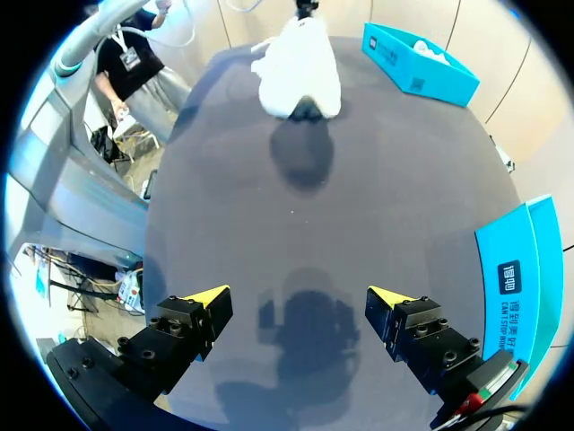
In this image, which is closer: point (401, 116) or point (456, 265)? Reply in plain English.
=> Point (456, 265).
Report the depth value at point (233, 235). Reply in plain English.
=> Roughly 10.8 inches.
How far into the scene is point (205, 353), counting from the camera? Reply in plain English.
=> 2.6 inches, roughly.
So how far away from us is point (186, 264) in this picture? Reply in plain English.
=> The camera is 10.4 inches from point (186, 264).
